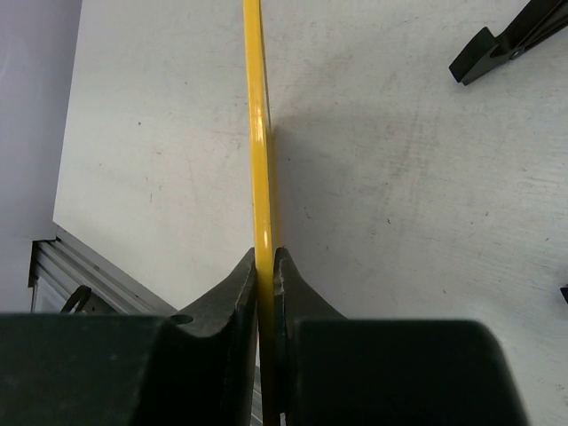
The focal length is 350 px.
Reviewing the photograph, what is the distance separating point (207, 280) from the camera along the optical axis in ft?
1.257

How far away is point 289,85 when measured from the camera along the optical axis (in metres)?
0.320

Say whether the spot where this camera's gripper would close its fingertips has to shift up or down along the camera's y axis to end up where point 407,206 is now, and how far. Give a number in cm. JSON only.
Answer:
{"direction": "up", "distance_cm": 2.5}

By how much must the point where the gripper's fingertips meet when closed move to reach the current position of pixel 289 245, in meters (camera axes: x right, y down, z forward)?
(0.011, 0.008, 0.166)

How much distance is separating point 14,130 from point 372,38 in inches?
25.32

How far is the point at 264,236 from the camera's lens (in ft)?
0.375

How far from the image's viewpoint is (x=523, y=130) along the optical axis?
0.211 m

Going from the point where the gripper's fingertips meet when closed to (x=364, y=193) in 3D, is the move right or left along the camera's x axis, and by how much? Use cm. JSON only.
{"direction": "right", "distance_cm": 6.9}

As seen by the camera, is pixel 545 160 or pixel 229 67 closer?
pixel 545 160

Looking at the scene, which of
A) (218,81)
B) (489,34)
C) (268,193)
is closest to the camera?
(268,193)

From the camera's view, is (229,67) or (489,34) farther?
(229,67)

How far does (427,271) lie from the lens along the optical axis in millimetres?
243

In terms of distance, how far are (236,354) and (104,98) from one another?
1.886 feet

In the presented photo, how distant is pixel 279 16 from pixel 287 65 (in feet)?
0.170

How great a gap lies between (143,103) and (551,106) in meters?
0.451

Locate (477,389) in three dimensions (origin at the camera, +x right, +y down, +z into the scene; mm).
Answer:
(17, 15, 30)

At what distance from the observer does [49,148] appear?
0.658 meters

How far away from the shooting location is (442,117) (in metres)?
0.239

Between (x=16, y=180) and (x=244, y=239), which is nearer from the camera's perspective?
(x=244, y=239)

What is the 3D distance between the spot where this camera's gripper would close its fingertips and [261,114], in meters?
0.061

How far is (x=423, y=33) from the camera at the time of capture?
248 mm

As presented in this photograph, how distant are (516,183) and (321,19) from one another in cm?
20.9

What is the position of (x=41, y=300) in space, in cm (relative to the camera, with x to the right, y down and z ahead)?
(-48.5, 16.4, 68.5)

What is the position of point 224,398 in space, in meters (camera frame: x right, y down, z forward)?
(-0.013, 0.038, 0.073)

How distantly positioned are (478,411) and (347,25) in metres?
0.314

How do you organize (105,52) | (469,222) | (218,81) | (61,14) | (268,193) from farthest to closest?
(61,14) → (105,52) → (218,81) → (469,222) → (268,193)

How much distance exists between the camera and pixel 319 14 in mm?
303
